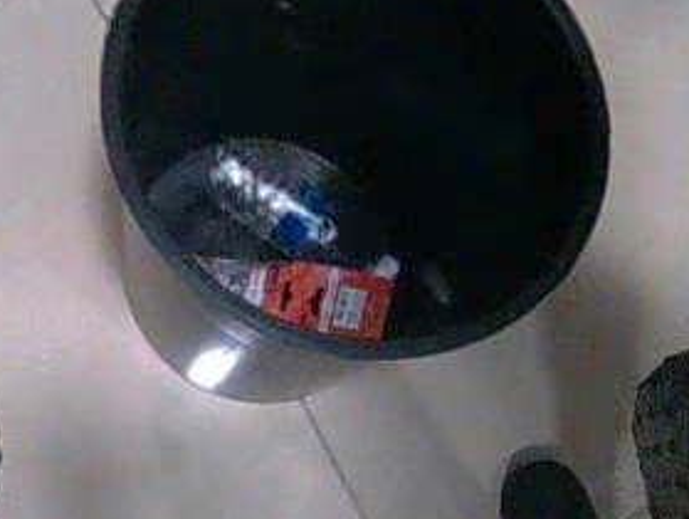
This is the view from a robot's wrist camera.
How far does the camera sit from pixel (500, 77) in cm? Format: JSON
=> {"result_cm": 57.2}
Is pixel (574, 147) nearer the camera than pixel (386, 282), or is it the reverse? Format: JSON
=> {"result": "pixel (574, 147)"}
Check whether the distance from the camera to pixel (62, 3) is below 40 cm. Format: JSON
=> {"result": false}
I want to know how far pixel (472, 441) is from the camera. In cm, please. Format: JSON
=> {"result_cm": 70.8}
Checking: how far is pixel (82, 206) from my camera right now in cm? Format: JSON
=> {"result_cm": 68.7}
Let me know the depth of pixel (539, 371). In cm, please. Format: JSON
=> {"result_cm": 73.7}
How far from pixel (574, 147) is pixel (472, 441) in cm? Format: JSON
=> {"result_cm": 26.4}
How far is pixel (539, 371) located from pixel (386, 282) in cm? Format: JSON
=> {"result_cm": 13.8}
